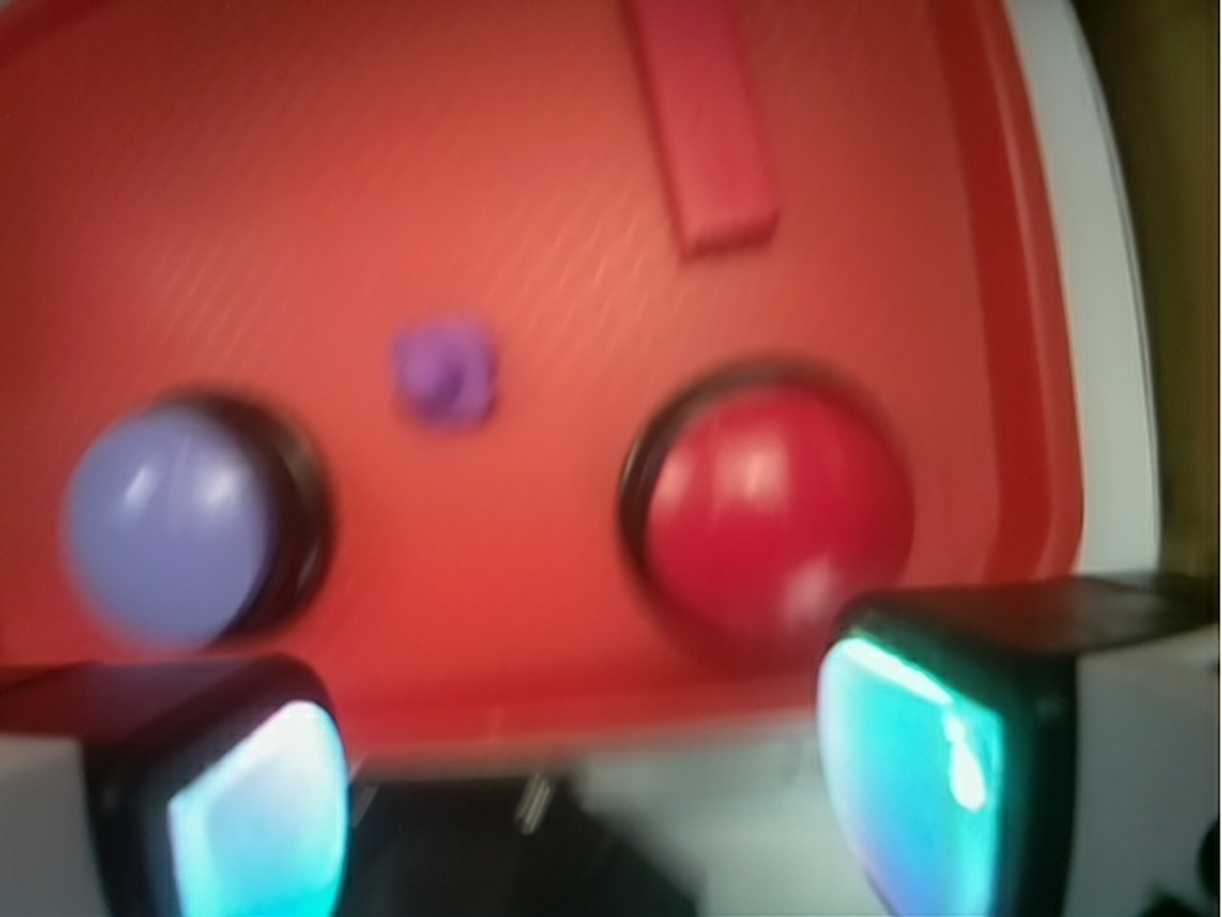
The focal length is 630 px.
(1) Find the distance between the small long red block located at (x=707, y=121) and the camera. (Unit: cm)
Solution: I'd estimate 18.0 centimeters.
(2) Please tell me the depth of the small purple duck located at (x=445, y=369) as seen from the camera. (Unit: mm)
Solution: Around 182 millimeters.
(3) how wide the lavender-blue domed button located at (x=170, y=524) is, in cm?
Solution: About 8.2 centimeters.
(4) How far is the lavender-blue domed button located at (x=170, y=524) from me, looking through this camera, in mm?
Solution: Approximately 181 millimeters.
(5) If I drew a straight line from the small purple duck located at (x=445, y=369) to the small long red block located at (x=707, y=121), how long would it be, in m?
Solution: About 0.105 meters, straight-line.
